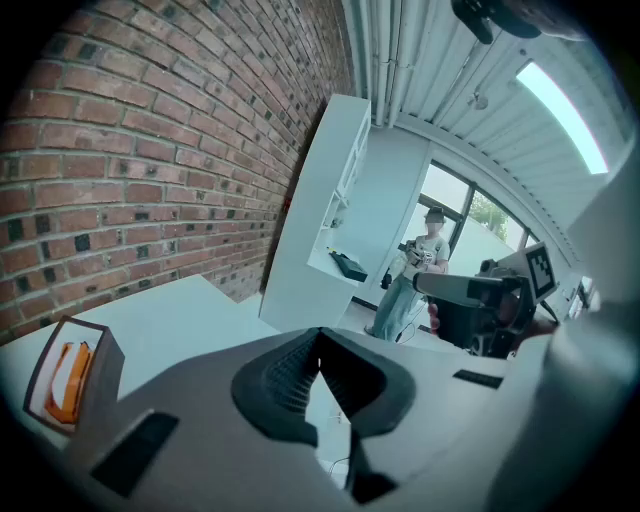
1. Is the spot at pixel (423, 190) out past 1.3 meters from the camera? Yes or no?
yes
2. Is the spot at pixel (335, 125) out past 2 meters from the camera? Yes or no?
no
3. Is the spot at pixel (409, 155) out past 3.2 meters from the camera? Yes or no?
no
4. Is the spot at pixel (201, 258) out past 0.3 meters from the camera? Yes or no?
yes
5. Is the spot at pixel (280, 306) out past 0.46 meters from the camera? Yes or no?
yes
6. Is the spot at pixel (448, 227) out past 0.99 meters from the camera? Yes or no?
yes
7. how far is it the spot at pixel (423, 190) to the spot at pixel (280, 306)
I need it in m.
2.55
